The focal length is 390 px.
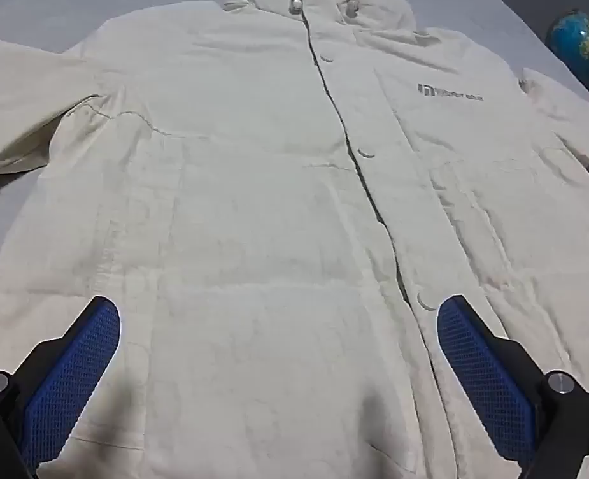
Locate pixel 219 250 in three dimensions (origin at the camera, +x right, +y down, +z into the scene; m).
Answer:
(-0.039, 0.006, 0.206)

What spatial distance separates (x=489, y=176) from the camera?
317 mm

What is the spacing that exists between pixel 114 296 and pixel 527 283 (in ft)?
0.838

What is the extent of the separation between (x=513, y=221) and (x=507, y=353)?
237 mm

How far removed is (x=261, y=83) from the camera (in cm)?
33.7

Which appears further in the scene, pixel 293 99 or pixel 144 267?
pixel 293 99

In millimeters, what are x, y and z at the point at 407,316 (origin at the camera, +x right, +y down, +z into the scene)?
(63, 44, 211)

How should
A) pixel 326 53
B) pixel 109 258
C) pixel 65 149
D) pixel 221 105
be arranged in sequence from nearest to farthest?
1. pixel 109 258
2. pixel 65 149
3. pixel 221 105
4. pixel 326 53

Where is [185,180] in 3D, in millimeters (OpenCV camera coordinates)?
(-68, -36, 237)

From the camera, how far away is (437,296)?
0.736ft

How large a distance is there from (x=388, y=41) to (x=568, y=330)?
38.5cm

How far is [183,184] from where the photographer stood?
0.234 metres

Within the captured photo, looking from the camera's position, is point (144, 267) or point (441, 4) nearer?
point (144, 267)

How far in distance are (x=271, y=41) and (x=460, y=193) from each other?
25.0 centimetres

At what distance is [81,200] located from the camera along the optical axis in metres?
0.201

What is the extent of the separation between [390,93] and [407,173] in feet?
0.394

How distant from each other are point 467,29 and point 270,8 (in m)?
0.420

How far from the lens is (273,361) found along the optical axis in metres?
0.166

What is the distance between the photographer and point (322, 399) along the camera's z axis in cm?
15.8

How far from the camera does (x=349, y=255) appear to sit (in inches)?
9.09

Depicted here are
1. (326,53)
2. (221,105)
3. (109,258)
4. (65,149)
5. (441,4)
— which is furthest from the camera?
(441,4)

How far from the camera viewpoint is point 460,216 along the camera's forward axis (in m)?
0.277

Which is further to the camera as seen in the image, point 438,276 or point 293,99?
point 293,99
